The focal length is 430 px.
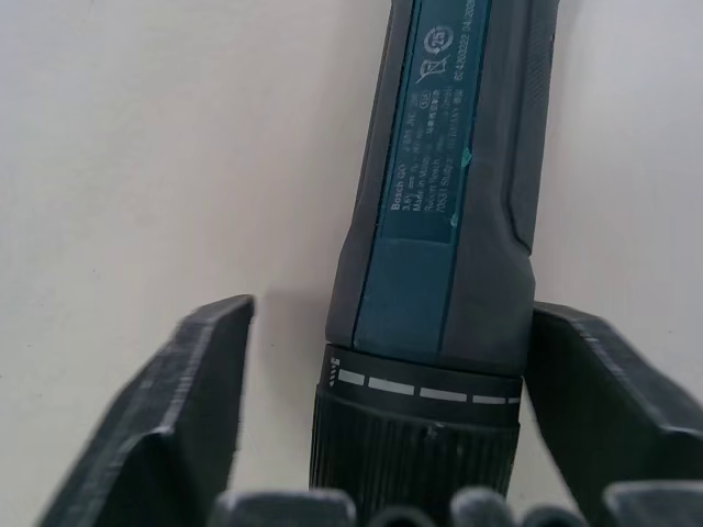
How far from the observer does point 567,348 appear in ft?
0.261

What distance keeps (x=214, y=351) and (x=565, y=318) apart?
0.212ft

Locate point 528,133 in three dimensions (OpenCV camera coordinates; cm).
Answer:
(3.4, -2.5, 8.4)

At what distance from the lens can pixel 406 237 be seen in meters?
0.079

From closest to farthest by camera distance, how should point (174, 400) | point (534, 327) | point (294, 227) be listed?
1. point (174, 400)
2. point (534, 327)
3. point (294, 227)

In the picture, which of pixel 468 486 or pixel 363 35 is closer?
pixel 468 486

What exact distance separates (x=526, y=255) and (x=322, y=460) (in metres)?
0.055

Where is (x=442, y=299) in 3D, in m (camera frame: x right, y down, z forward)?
(0.015, 0.007, 0.075)

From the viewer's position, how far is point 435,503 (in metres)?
0.072

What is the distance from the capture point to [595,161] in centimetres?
10.1

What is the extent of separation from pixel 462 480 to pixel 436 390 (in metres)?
0.015

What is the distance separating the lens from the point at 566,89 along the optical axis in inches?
4.16

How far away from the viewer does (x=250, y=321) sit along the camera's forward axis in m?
0.101

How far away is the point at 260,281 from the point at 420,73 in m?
0.061

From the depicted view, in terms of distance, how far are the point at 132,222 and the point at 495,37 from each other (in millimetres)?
99

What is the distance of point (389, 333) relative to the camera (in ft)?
0.255

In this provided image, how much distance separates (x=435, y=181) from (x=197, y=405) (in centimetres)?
5.5

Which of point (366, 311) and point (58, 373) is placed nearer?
point (366, 311)

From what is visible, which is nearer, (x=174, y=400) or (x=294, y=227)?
(x=174, y=400)

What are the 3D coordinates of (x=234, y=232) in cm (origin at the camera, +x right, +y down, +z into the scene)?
(-3.1, -0.7, 11.2)

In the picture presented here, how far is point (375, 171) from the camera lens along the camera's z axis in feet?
0.278

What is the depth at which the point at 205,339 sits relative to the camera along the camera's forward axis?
7.4 centimetres

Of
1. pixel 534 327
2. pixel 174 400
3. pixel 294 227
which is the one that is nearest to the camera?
pixel 174 400
